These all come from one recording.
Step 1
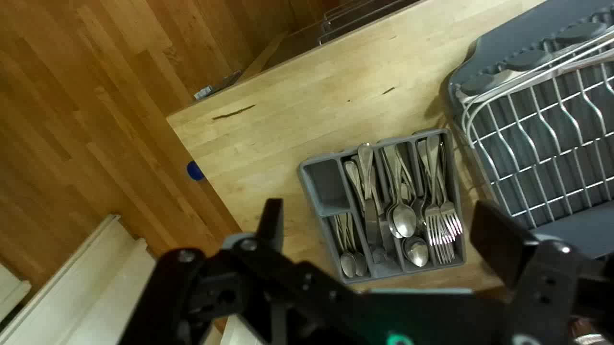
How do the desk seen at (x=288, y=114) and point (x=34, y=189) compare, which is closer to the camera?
For the desk seen at (x=288, y=114) versus point (x=34, y=189), closer to the camera is the desk seen at (x=288, y=114).

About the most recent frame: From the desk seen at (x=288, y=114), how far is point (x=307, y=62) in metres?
Measured point to point, the desk seen at (x=288, y=114) and point (x=307, y=62) are 0.096m apart.

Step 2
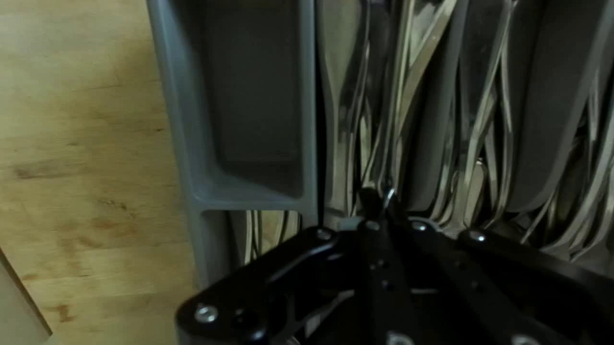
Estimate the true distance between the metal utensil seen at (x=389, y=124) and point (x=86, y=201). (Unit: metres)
The distance from the metal utensil seen at (x=389, y=124) to point (x=86, y=201) is 0.213m.

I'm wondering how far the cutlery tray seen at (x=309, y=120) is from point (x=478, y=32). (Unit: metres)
Measured point to point, point (x=478, y=32) and the cutlery tray seen at (x=309, y=120) are 0.095m apart.

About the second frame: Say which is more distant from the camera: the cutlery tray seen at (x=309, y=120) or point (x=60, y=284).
Between the cutlery tray seen at (x=309, y=120) and point (x=60, y=284), the one lying at greater depth is point (x=60, y=284).

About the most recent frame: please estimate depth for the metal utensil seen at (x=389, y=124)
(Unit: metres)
From the look of it, the metal utensil seen at (x=389, y=124) is 0.178m from the camera.

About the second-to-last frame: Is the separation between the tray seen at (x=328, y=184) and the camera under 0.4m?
No.

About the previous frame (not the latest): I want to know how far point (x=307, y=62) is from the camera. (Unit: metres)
The camera depth at point (x=307, y=62) is 0.562m.

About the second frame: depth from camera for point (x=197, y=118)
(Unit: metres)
In camera coordinates, point (x=197, y=118) has a depth of 0.192m.

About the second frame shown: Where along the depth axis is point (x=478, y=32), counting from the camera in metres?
The range from the camera to point (x=478, y=32) is 0.176m.

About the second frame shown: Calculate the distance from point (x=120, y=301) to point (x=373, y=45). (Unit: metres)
As the crow flies, point (x=120, y=301) to point (x=373, y=45) is 0.273m.

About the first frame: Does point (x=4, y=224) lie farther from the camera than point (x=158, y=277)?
Yes.

